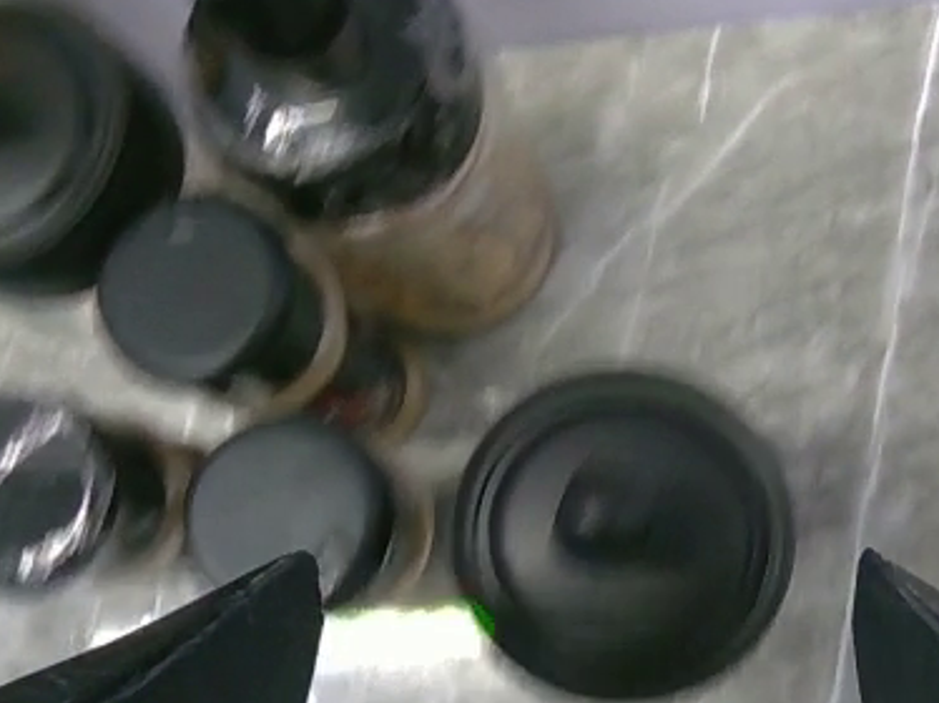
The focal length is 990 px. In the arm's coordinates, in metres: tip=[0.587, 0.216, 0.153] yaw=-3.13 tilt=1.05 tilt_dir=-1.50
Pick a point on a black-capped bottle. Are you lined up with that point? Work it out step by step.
Black-capped bottle: pixel (340, 99)
Spot straight below the gripper: (597, 588)
Gap right in the picture ≈ -0.049 m
Gap up in the picture ≈ 0.092 m
Picture right, in the arm's axes = (cos(yaw), sin(yaw)) = (cos(-3.13), sin(-3.13)) = (-1.000, -0.012)
Picture up, in the arm's axes = (-sin(yaw), cos(yaw)) = (0.012, -1.000)
Move = gap right · picture right + gap up · picture up = -0.049 · (-1.000, -0.012) + 0.092 · (0.012, -1.000) = (0.050, -0.091) m
New position = tip + move = (0.587, 0.216) + (0.050, -0.091) = (0.637, 0.125) m
Distance to move = √(0.050² + (-0.091)²) = 0.104 m
Lined up (within 0.02 m)? 0.104 ≥ 0.02, so no
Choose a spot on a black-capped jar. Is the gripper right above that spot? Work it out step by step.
Black-capped jar: pixel (207, 302)
Spot straight below the gripper: (597, 588)
Gap right in the picture ≈ -0.076 m
Gap up in the picture ≈ 0.055 m
Picture right, in the arm's axes = (cos(yaw), sin(yaw)) = (cos(-3.13), sin(-3.13)) = (-1.000, -0.012)
Picture up, in the arm's axes = (-sin(yaw), cos(yaw)) = (0.012, -1.000)
Move = gap right · picture right + gap up · picture up = -0.076 · (-1.000, -0.012) + 0.055 · (0.012, -1.000) = (0.077, -0.054) m
New position = tip + move = (0.587, 0.216) + (0.077, -0.054) = (0.664, 0.162) m
Distance to move = √(0.077² + (-0.054)²) = 0.094 m
Lined up (within 0.02 m)? 0.094 ≥ 0.02, so no
